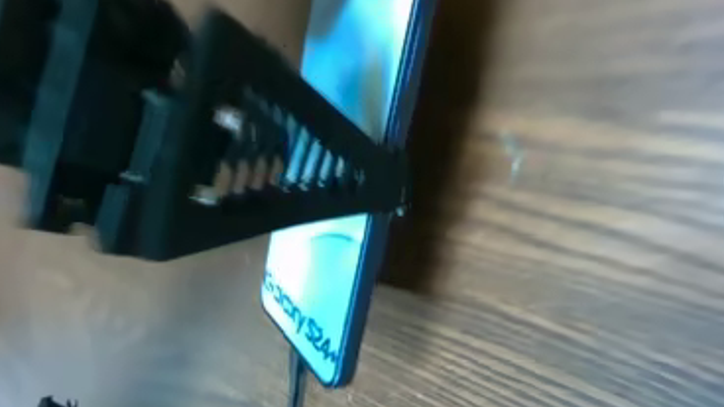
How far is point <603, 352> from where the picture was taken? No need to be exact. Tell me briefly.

I'd say 20 centimetres.

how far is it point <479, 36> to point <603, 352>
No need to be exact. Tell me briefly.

Around 12 centimetres, point to point.

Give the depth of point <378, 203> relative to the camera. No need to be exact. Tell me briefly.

It's about 20 centimetres away.

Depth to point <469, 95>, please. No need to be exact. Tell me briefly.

Close to 23 centimetres.

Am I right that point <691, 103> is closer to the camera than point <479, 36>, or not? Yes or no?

yes

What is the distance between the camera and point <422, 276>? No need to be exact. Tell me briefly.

25 centimetres, roughly.

